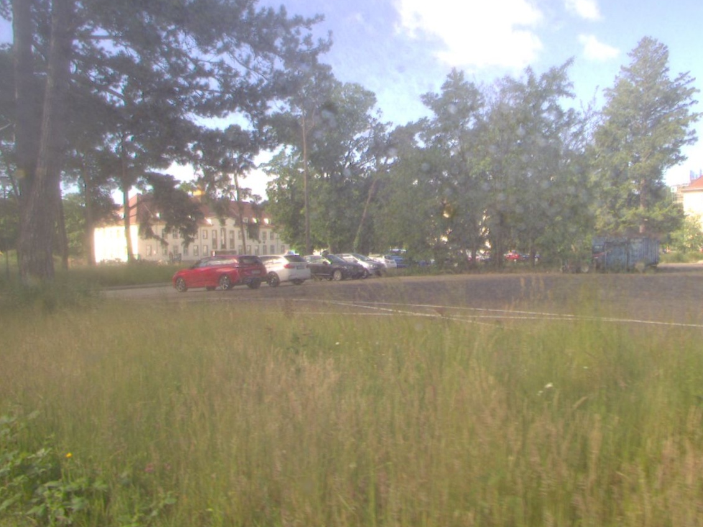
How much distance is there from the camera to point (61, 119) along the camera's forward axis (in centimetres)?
1573

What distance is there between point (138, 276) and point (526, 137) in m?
22.8

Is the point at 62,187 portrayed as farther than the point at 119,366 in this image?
Yes

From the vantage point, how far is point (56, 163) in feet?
51.6

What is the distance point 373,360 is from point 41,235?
41.0 ft

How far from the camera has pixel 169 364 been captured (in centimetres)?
549

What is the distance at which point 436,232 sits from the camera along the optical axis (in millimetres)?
36942

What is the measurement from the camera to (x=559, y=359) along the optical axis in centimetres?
416

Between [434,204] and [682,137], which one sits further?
[682,137]

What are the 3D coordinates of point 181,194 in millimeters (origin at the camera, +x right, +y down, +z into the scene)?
(-11672, -4610, 43520)

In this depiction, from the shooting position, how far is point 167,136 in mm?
18911

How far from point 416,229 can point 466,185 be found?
4159 mm

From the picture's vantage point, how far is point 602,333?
4.64 m

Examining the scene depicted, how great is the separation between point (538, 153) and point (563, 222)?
3753 millimetres

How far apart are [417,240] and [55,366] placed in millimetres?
29513

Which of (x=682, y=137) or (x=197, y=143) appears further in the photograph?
(x=682, y=137)

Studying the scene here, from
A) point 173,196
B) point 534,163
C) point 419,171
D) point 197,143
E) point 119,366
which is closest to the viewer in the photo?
point 119,366

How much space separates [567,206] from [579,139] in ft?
12.0

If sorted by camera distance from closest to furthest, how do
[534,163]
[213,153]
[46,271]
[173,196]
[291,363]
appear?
[291,363]
[46,271]
[213,153]
[534,163]
[173,196]

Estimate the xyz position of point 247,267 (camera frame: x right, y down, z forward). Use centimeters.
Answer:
(-412, 16, 2501)

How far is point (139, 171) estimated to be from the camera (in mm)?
43113

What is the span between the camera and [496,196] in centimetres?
2998

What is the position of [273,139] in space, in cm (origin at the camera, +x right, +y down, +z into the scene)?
(-251, -388, 2019)
